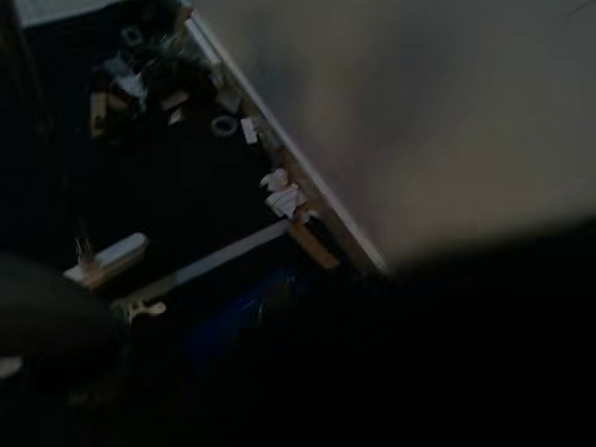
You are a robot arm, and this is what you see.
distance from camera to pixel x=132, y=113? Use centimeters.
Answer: 85.5
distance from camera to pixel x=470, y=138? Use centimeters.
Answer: 36.4
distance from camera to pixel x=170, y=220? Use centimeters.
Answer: 76.3
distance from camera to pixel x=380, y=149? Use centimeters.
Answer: 51.0
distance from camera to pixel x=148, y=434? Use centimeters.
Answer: 58.4
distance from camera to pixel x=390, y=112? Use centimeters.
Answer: 45.3
